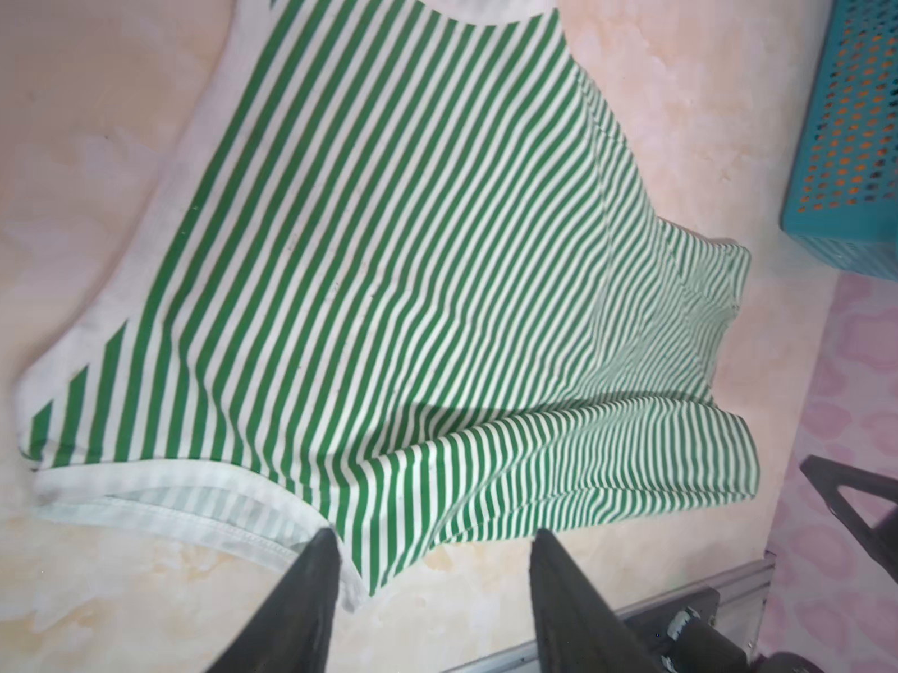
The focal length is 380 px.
Which direction and how far sideways to align the fingertips with the cloth at (395, 340)?
Answer: 2.0 cm to the left.
How far forward is the cloth at (395, 340), measured from the fingertips along where the gripper points?
Answer: 13.4 cm.
